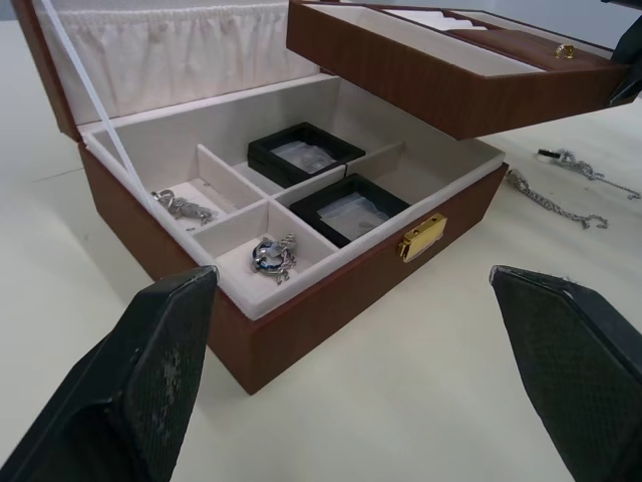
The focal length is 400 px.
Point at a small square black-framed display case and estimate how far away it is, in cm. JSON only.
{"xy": [264, 161], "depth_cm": 30.1}
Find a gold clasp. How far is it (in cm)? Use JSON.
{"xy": [417, 240], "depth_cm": 20.7}
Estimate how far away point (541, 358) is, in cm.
7.9
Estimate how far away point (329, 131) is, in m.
0.37
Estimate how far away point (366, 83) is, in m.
0.23
